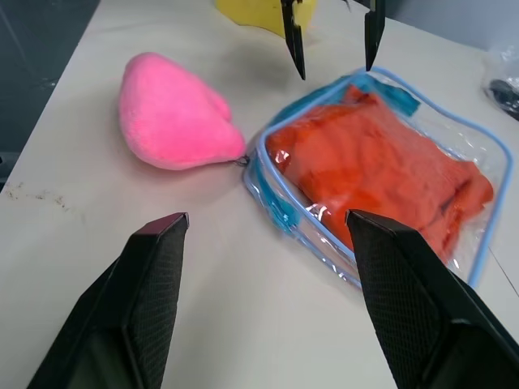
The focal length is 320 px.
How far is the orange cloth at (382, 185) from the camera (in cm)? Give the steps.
Actual size ~ 16.3 cm
Edge pixels: (292, 122), (457, 237)
Size in pixels = sqrt((457 - 292)**2 + (237 - 122)**2) = 201 px
Depth = focal length * actual size / size in pixels = 320 * 16.3 / 201 = 26.0 cm
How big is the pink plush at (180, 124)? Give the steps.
Actual size ~ 7.7 cm
Edge pixels: (168, 58), (189, 167)
Size in pixels = sqrt((189 - 168)**2 + (167 - 58)**2) = 111 px
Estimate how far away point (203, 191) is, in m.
0.228
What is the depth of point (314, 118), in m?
0.267
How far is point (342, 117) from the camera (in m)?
0.281
